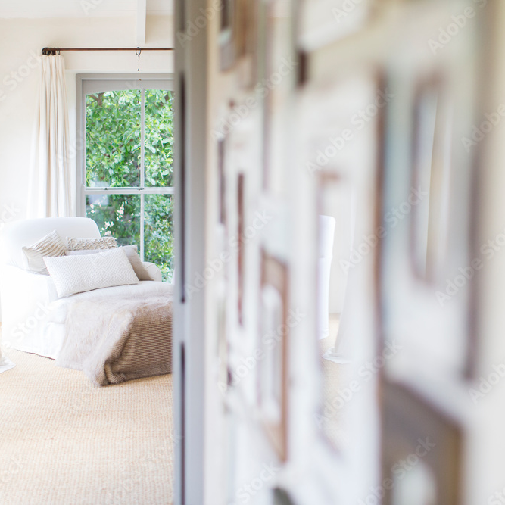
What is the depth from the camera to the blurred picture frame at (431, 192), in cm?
48.7
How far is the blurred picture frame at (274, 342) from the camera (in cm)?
85.7
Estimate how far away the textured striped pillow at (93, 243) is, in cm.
449.2
